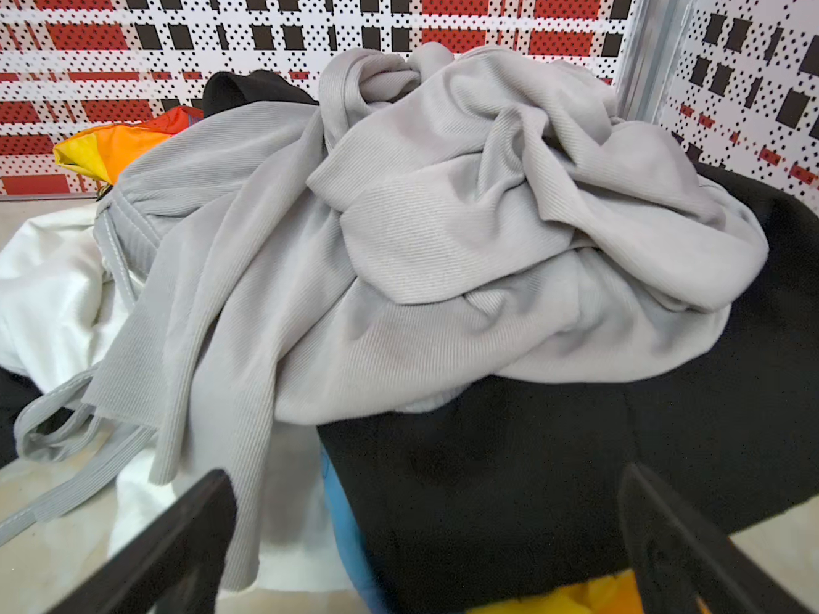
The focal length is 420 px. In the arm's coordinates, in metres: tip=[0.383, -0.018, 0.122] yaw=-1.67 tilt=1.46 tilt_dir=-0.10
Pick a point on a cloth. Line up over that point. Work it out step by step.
Cloth: pixel (480, 487)
Going straight down, the gripper lands at: (422, 603)
Offset right in the image ~ 0.018 m
Offset up in the image ~ 0.022 m
Image right, in the arm's axes = (cos(yaw), sin(yaw)) = (cos(-1.67), sin(-1.67)) = (-0.099, -0.995)
Image up, in the arm's axes = (-sin(yaw), cos(yaw)) = (0.995, -0.099)
Move = offset right * image right + offset up * image up = 0.018 * (-0.099, -0.995) + 0.022 * (0.995, -0.099) = (0.020, -0.020) m
New position = tip + move = (0.383, -0.018) + (0.020, -0.020) = (0.403, -0.038) m
Length of the move = sqrt(0.020**2 + (-0.020)**2) = 0.028 m
Already lined up (within 0.02 m)? 0.028 >= 0.02, so no
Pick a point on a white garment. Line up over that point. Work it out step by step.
White garment: pixel (52, 312)
Going straight down, the gripper lands at: (422, 603)
Offset right in the image ~ -0.184 m
Offset up in the image ~ 0.107 m
Image right, in the arm's axes = (cos(yaw), sin(yaw)) = (cos(-1.67), sin(-1.67)) = (-0.099, -0.995)
Image up, in the arm's axes = (-sin(yaw), cos(yaw)) = (0.995, -0.099)
Move = offset right * image right + offset up * image up = -0.184 * (-0.099, -0.995) + 0.107 * (0.995, -0.099) = (0.125, 0.172) m
New position = tip + move = (0.383, -0.018) + (0.125, 0.172) = (0.508, 0.154) m
Length of the move = sqrt(0.125**2 + 0.172**2) = 0.213 m
Already lined up (within 0.02 m)? 0.213 >= 0.02, so no
